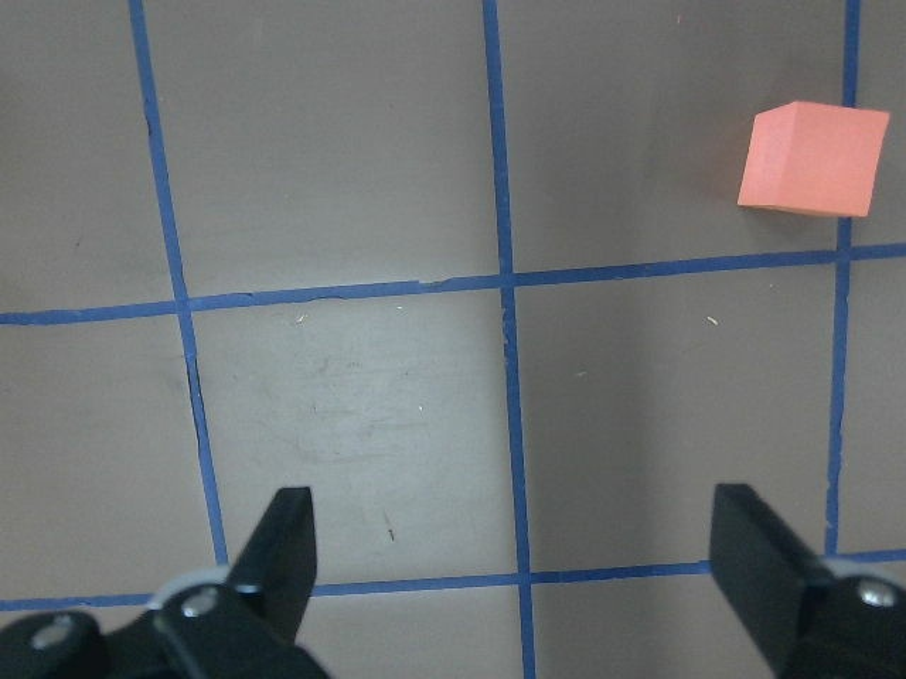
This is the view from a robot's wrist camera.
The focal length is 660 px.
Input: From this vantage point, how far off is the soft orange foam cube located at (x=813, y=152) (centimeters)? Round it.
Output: Its depth is about 40 cm.
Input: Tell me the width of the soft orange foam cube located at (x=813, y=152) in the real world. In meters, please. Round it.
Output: My estimate is 0.08 m.
